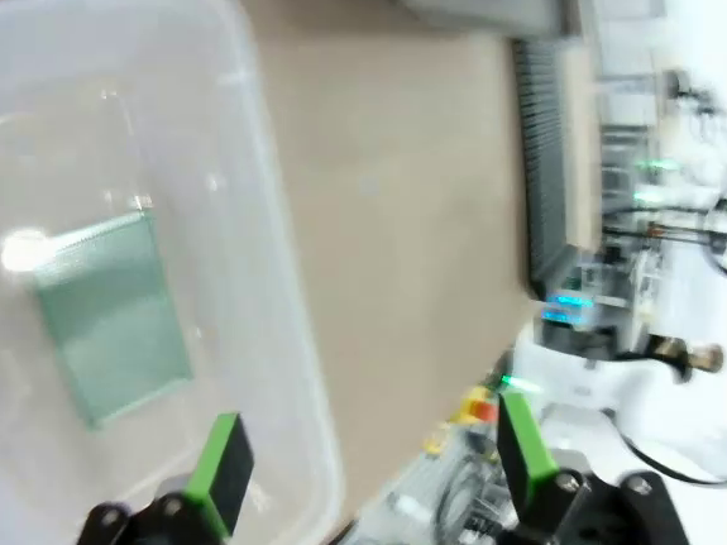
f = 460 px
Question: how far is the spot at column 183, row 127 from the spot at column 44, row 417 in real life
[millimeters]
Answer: about 204 millimeters

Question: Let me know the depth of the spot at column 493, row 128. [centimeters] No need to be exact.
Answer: about 56 centimeters

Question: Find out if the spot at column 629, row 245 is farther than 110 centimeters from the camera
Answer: yes

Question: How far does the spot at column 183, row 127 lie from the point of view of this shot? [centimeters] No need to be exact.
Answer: about 27 centimeters

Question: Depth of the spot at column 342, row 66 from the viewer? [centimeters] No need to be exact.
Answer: about 36 centimeters

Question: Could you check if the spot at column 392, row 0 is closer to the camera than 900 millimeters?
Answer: yes

